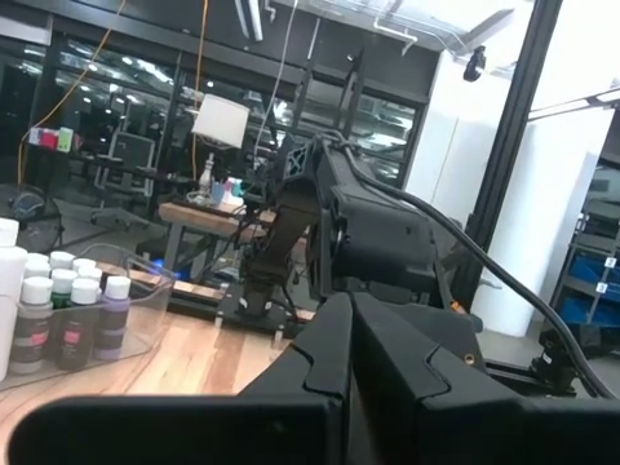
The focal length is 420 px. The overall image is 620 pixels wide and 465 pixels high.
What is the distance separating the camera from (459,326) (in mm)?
239

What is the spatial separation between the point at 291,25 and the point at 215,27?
0.70m

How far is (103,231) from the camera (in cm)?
372.8

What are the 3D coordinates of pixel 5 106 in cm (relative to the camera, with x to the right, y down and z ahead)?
(-274.9, -113.9, 381.0)

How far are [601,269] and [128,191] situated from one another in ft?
15.32

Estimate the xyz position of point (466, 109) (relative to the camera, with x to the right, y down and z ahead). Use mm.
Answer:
(1532, -1204, 4043)

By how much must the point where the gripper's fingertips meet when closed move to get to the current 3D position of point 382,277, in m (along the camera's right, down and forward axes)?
(0.031, 0.007, 0.141)

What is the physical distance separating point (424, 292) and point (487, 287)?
3.76 m

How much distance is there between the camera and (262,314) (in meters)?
0.75

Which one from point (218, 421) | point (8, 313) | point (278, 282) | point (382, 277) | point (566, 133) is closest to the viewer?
point (218, 421)

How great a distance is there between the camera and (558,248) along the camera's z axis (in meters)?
3.78

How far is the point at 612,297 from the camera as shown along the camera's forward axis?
4.10 metres

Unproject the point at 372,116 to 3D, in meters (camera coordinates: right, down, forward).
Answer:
(0.624, -1.149, 4.151)

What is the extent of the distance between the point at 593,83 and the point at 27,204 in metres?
4.84

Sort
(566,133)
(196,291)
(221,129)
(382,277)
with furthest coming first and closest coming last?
(566,133) > (221,129) > (196,291) > (382,277)

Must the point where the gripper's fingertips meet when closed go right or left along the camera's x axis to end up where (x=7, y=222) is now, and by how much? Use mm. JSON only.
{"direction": "left", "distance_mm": 298}

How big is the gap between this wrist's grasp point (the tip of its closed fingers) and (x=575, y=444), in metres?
0.07

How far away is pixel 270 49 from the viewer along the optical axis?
12.725 ft

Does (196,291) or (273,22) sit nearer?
(196,291)

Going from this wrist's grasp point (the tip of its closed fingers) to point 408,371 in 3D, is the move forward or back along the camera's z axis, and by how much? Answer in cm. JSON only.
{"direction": "back", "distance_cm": 4.4}

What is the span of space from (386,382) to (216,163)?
7.312 ft

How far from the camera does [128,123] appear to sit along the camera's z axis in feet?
12.77

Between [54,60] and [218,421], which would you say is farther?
[54,60]

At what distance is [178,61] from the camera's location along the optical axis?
152.15 inches

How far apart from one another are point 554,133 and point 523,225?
34.42 inches

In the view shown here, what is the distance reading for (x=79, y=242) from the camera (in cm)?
336.5

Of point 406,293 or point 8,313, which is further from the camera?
point 8,313
